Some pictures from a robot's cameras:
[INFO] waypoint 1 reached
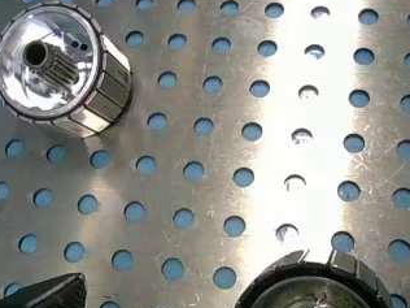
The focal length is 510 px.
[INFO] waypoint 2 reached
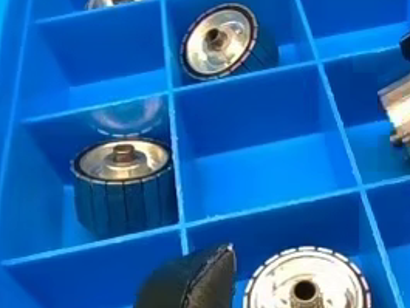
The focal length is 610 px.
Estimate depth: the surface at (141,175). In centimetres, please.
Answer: 20.1 centimetres
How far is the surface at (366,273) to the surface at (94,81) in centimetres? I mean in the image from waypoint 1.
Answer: 9.0 centimetres
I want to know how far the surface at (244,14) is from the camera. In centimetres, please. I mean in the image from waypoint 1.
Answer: 17.2 centimetres
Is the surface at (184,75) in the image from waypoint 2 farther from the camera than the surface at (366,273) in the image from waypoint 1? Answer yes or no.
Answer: yes
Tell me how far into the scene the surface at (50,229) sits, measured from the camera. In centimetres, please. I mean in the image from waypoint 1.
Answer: 15.3 centimetres
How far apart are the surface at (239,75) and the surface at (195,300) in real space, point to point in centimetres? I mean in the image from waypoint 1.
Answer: 7.0 centimetres
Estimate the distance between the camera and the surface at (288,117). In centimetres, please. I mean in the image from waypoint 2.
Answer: 22.2 centimetres
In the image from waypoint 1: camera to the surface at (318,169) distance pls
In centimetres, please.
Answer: 14.5 centimetres
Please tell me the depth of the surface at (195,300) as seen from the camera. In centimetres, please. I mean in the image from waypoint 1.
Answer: 13.5 centimetres
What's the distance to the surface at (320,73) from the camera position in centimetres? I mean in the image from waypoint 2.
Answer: 20.4 centimetres
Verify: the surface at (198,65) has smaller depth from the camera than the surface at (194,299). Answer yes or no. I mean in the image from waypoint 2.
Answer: no
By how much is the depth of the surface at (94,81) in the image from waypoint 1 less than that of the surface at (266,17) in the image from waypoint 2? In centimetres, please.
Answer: 10.6 centimetres
